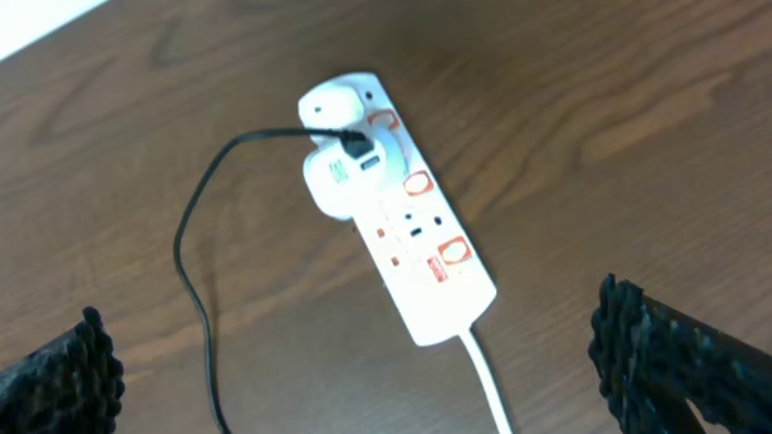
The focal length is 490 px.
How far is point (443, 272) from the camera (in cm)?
32.6
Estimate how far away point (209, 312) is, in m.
0.379
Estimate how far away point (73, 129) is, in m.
0.450
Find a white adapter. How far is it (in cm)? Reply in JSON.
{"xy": [342, 184], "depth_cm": 32.2}
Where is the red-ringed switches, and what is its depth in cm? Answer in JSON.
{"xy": [418, 184], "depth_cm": 34.7}
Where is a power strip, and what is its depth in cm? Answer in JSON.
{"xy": [425, 240], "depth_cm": 33.5}
